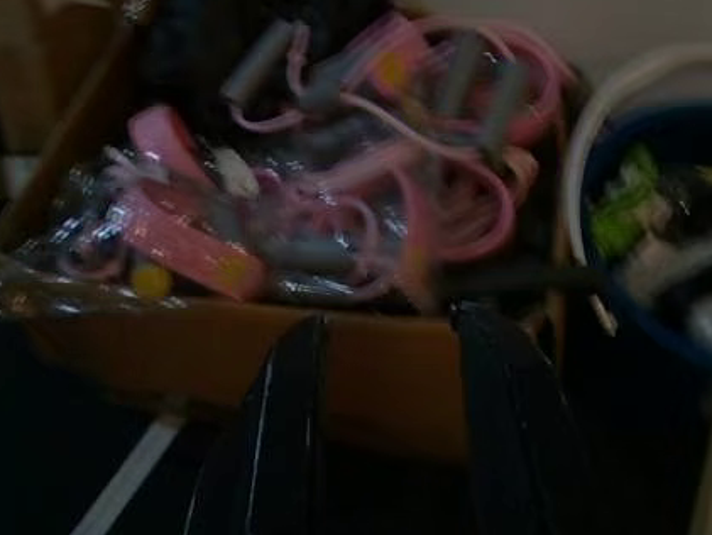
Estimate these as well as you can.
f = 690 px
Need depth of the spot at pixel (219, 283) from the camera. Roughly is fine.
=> 0.57 m
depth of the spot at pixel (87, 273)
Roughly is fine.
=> 0.58 m
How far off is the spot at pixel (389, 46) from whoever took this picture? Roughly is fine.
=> 0.63 m
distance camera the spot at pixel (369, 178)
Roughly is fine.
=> 0.62 m
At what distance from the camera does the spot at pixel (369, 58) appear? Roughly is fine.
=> 0.62 m
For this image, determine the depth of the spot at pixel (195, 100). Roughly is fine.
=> 0.71 m
